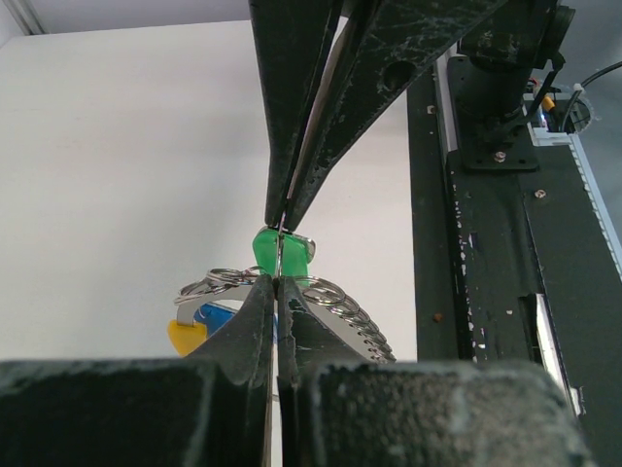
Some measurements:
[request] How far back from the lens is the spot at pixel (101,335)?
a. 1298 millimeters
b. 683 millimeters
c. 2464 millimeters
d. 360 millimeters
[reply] d
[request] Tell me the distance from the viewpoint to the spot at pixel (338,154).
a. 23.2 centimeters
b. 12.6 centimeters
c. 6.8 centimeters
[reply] b
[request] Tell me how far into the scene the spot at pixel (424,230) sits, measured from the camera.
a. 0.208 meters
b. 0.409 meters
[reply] b
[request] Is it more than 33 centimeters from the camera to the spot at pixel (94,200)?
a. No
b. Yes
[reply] b
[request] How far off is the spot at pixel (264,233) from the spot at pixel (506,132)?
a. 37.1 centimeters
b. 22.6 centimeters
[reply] a
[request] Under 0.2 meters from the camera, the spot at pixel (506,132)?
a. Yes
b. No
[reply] b
